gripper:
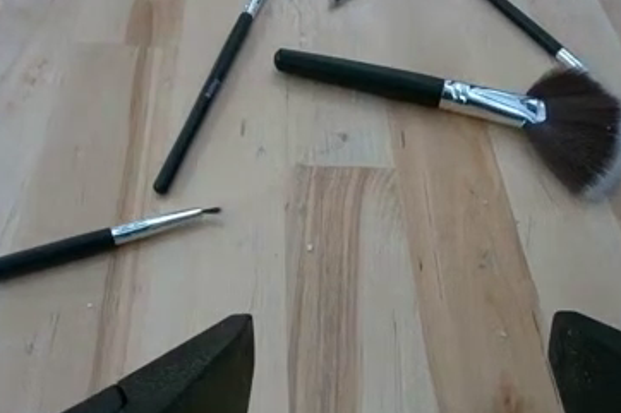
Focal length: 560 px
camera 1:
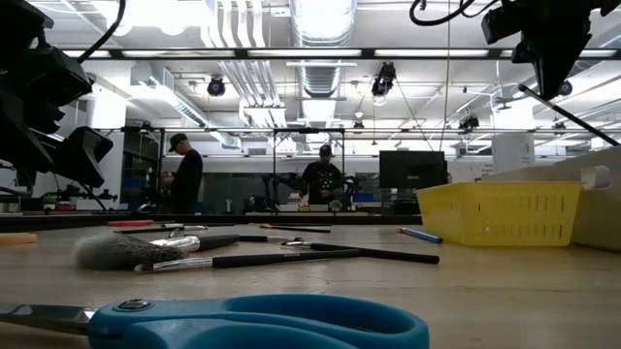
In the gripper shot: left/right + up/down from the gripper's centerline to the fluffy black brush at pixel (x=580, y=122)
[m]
0.082 right, 0.023 up
